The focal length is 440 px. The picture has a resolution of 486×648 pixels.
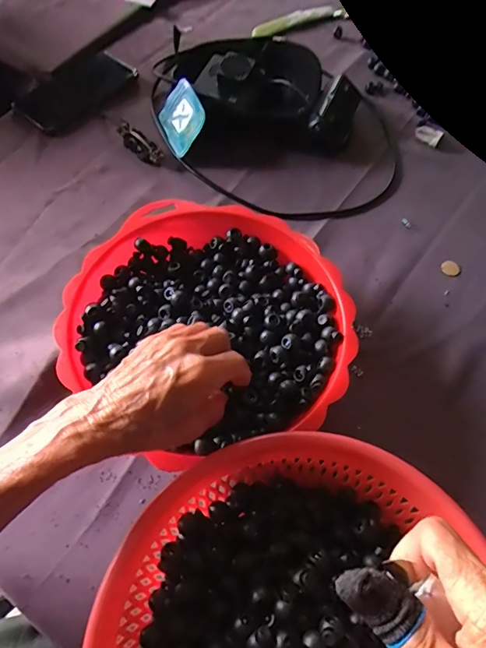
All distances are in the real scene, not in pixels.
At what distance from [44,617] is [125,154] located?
0.491m

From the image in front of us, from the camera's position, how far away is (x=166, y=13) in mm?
686

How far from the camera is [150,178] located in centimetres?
54.2

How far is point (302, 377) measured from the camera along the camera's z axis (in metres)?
0.368

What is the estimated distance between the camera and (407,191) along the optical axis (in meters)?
0.548

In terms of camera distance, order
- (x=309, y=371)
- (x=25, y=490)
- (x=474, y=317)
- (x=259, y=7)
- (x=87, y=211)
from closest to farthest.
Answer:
(x=25, y=490) < (x=309, y=371) < (x=474, y=317) < (x=87, y=211) < (x=259, y=7)

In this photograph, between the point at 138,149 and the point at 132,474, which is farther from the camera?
the point at 138,149

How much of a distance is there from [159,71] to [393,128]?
336mm

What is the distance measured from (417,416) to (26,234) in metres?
0.460

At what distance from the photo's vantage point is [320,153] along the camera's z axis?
22.33 inches

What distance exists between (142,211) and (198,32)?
1.435 ft

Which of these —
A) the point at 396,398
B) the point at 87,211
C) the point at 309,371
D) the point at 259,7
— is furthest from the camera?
the point at 259,7

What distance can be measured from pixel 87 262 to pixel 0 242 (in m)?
0.175

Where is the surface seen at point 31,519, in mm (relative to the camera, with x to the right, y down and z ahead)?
(-175, 162, 365)

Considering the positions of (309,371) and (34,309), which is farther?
(34,309)

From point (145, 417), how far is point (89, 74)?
1.852ft

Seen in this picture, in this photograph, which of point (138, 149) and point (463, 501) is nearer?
point (463, 501)

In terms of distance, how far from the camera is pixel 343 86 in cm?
56.0

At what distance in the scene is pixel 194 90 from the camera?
0.548 meters

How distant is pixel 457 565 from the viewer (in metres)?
0.182

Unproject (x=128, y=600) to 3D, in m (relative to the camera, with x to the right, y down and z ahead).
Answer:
(-0.074, 0.178, 0.283)

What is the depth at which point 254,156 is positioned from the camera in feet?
1.812

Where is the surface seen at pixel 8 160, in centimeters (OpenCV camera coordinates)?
(-29.4, -20.4, 55.1)
